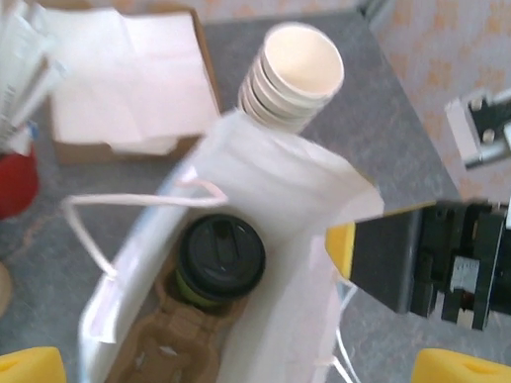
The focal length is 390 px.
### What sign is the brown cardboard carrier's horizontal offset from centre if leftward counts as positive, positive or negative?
positive

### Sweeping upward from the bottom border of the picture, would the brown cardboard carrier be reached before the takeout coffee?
yes

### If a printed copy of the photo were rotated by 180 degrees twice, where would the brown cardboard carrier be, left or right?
left

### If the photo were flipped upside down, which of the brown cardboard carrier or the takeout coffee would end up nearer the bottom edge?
the takeout coffee

